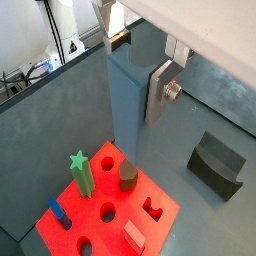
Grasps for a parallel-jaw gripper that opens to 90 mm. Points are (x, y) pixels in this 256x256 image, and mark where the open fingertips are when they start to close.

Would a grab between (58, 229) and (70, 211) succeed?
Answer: Yes

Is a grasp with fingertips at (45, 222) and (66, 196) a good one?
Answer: Yes

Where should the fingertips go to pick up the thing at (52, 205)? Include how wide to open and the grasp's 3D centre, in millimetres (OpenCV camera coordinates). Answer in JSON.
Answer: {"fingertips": [[53, 225], [68, 206]], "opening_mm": 38, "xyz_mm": [-135, 136, 327]}

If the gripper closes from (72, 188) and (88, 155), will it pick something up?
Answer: Yes

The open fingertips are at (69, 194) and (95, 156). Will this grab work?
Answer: Yes

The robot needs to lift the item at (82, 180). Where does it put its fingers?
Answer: [[68, 179], [94, 163]]

